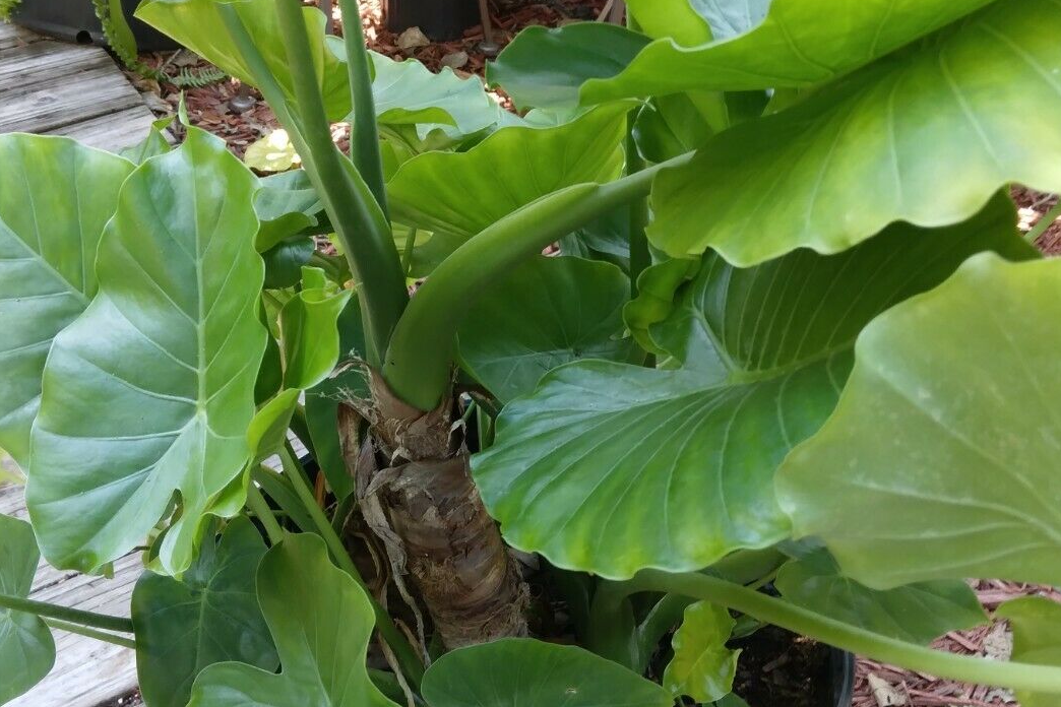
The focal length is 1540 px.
> How far away does the large green leaf at x=706, y=409 sit from the point where this was shot (millimetres)?
949
> distance from camera to the thick plant stem at x=329, y=159 (millimetres)?
903
> between the surface at x=570, y=491 and the surface at x=940, y=524 which is further from camera
surface at x=570, y=491
